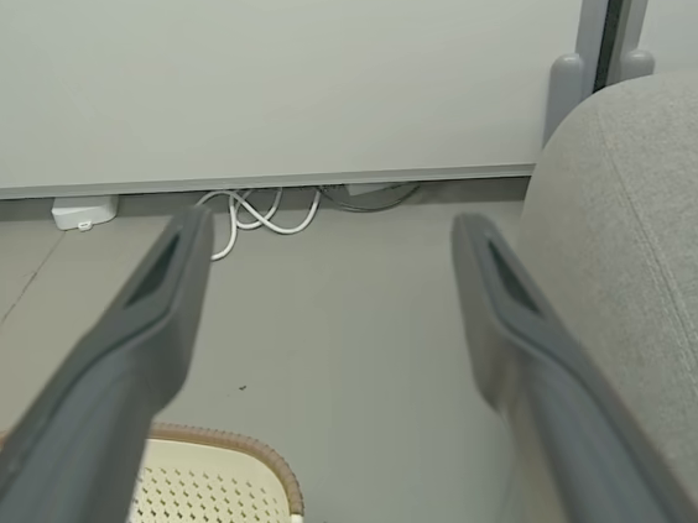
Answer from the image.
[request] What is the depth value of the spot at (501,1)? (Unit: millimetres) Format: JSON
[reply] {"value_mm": 673}
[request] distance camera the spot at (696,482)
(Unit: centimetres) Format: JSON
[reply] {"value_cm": 25.5}
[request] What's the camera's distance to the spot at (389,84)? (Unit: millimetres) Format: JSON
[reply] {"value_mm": 750}
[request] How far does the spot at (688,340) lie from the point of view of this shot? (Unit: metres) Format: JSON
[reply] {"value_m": 0.289}
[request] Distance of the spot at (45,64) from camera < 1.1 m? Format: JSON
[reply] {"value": true}
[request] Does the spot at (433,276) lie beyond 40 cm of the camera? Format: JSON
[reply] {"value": true}
